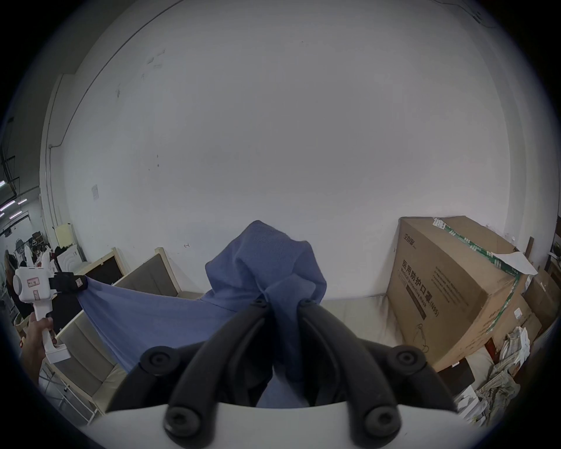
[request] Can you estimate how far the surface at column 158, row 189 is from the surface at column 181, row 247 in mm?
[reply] Approximately 415 millimeters
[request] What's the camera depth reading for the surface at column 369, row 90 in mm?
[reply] Approximately 523 millimeters
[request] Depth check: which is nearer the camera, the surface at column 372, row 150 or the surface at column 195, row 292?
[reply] The surface at column 372, row 150
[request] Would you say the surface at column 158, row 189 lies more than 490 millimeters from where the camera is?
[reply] Yes
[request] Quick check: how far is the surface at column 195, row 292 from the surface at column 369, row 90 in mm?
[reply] Approximately 1650 millimeters
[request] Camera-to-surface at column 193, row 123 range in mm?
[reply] Approximately 700 millimeters
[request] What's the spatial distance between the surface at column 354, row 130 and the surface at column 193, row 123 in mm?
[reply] Approximately 808 millimeters
